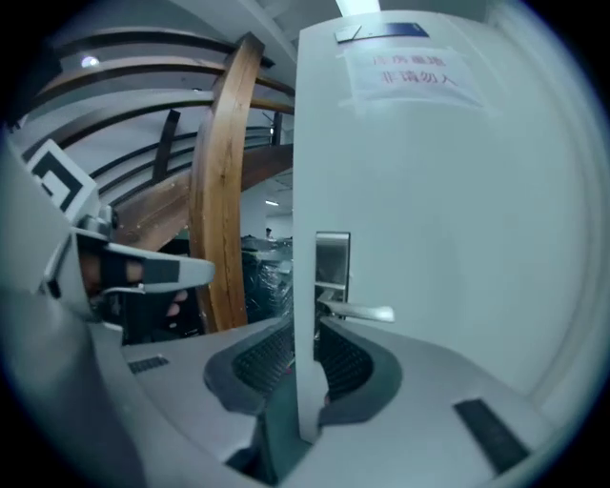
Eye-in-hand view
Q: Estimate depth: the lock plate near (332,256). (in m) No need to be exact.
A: Approximately 0.27 m.
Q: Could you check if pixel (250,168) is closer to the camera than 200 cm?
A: Yes.
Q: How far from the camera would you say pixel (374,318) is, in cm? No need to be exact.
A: About 19 cm from the camera.
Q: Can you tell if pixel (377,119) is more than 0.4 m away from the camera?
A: No.
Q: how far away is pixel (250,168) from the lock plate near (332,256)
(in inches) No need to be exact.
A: Straight line: 29 in.
